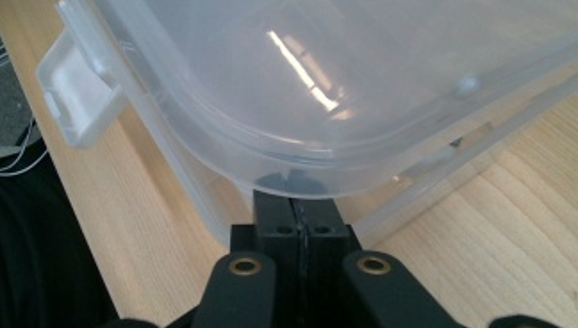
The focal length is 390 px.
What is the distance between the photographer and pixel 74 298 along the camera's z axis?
0.875ft

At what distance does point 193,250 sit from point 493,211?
181mm

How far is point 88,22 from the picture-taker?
0.188 meters

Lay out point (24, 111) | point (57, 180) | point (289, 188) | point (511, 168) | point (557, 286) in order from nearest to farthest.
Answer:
1. point (289, 188)
2. point (557, 286)
3. point (511, 168)
4. point (57, 180)
5. point (24, 111)

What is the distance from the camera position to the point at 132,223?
0.248 metres

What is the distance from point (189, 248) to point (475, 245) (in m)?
0.169

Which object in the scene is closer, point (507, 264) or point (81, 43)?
point (81, 43)

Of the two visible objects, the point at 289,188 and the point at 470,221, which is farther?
the point at 470,221

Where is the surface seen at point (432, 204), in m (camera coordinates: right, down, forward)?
(0.086, 0.024, 0.242)

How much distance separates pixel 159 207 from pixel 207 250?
0.150 ft

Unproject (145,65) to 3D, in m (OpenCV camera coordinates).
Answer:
(-0.064, -0.044, 0.167)

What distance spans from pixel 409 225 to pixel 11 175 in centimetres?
35.9

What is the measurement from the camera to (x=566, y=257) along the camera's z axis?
0.225 m

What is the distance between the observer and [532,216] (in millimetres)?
235

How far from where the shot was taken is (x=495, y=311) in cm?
21.4

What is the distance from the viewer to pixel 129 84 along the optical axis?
0.563 ft

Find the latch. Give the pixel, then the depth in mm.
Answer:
(77, 86), 212 mm

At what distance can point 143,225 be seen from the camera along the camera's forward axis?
247mm
